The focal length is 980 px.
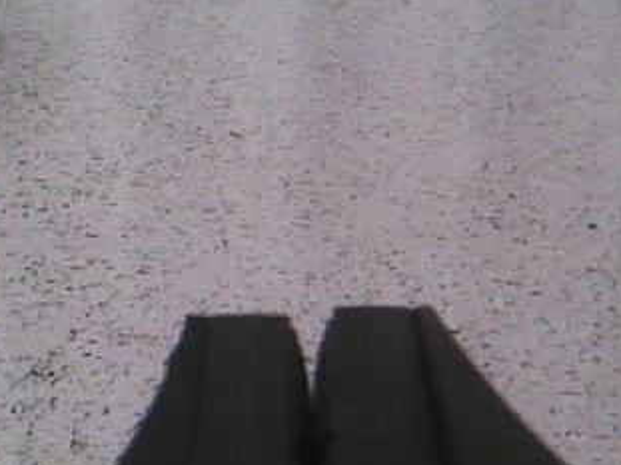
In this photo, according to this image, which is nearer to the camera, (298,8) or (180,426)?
(180,426)

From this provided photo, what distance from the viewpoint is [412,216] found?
312 millimetres

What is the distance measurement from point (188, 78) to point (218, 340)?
0.31 meters

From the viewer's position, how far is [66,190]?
31.7 cm

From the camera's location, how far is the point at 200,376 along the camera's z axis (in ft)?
0.31

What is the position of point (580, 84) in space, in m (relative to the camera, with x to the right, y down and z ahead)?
(0.110, -0.060, 0.402)

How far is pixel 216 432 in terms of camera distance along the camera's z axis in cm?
8.5

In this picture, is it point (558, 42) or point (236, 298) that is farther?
point (558, 42)

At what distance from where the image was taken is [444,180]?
1.085ft

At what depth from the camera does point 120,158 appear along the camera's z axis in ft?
1.10

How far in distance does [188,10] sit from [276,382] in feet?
1.29

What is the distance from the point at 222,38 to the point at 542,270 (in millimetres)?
206

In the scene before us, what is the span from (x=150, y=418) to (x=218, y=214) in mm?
221

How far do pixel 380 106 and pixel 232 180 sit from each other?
82 millimetres

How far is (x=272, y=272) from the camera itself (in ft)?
0.93

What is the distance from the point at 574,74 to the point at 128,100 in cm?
18.5

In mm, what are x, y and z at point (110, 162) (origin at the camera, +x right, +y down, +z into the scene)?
(-68, -24, 334)

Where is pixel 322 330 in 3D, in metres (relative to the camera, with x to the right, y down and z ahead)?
(0.003, 0.025, 0.263)

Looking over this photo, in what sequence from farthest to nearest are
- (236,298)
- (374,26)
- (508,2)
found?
(508,2) > (374,26) > (236,298)

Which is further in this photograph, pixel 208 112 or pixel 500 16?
pixel 500 16

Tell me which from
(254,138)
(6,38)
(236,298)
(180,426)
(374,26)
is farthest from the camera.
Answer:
(374,26)

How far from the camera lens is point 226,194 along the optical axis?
0.32 metres

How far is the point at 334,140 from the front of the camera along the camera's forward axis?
0.35 metres
